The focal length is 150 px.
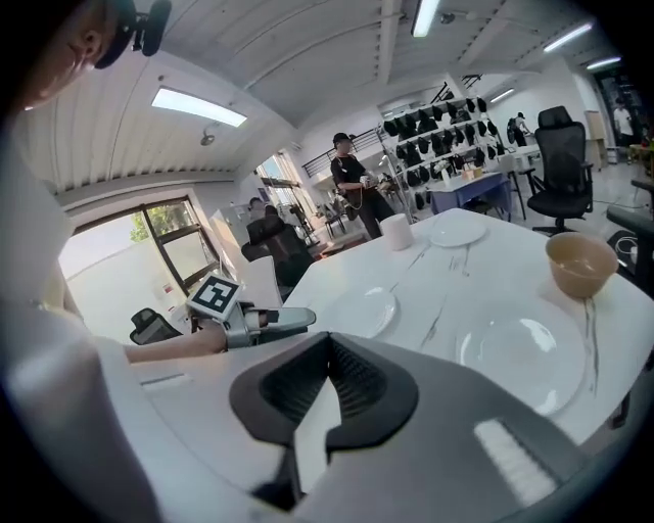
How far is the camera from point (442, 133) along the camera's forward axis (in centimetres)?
168.3

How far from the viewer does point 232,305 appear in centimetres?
18.4

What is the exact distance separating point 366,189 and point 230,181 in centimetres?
332.1

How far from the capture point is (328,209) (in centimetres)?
348.3

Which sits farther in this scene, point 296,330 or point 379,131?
point 379,131

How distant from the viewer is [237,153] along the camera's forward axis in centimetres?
260.2

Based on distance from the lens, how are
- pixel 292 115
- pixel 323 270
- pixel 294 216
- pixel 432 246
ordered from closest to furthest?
pixel 432 246 < pixel 323 270 < pixel 292 115 < pixel 294 216

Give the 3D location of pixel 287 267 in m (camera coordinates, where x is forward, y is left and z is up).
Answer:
(1.264, 0.354, -0.077)

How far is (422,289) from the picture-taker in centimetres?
26.3

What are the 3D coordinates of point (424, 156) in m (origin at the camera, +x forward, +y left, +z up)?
(1.962, -1.490, 1.599)

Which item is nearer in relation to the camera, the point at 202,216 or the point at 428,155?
the point at 428,155

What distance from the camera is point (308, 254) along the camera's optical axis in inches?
55.23

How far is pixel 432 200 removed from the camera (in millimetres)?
1759

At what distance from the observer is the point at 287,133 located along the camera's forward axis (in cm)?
259.6

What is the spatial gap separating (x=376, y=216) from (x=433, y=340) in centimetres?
184.6

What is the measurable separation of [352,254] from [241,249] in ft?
3.044

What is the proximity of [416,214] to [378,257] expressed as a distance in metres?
2.498
